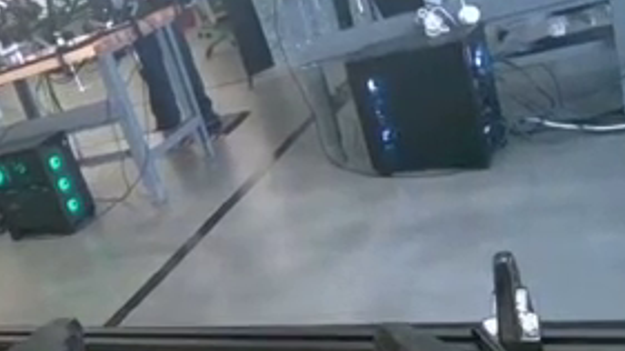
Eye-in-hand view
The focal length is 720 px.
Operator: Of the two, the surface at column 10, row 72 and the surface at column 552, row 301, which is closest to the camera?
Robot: surface at column 552, row 301
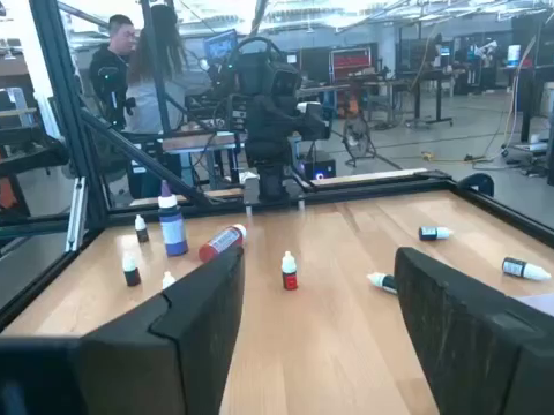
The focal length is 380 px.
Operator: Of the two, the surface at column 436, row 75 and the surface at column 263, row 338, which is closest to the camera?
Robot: surface at column 263, row 338
